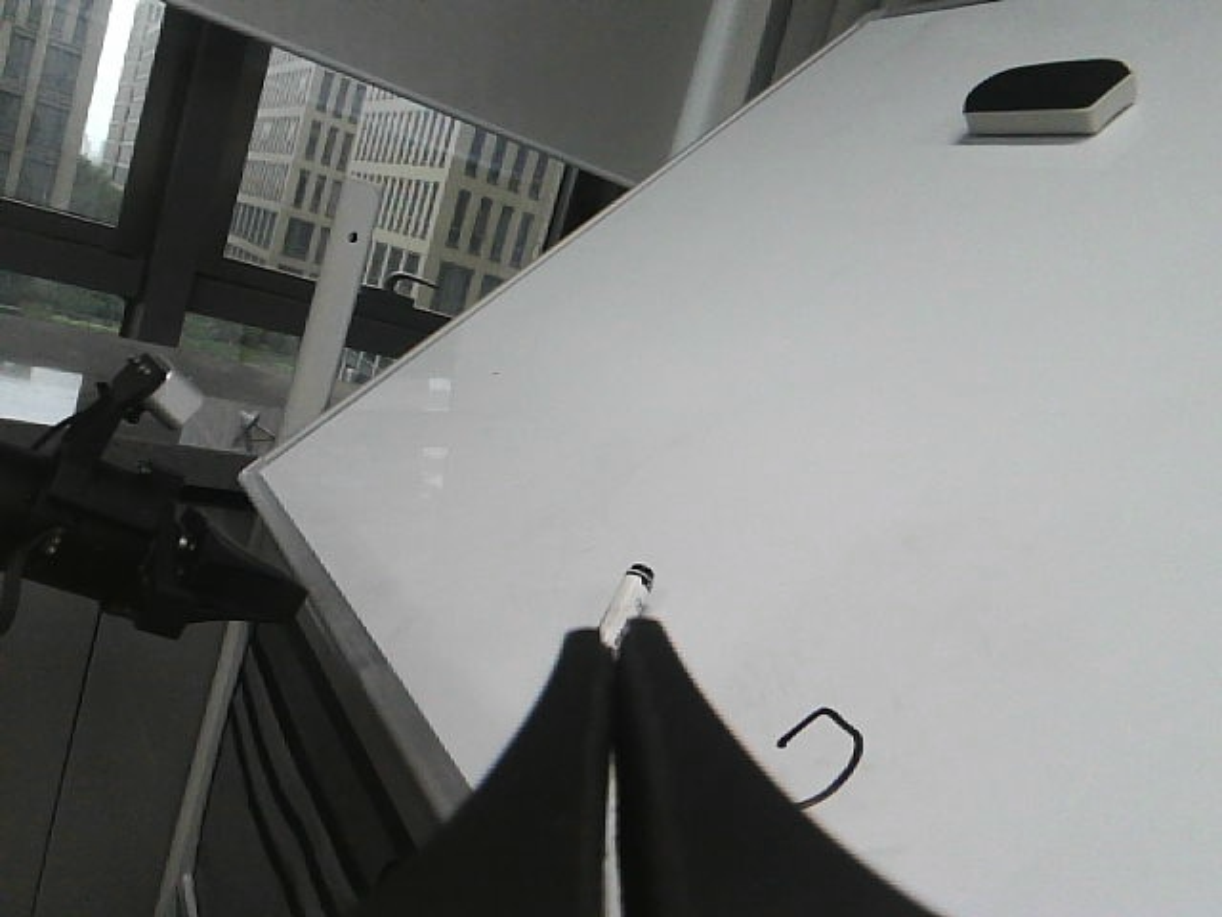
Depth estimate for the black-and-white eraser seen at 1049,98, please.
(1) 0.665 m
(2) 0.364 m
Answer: 1
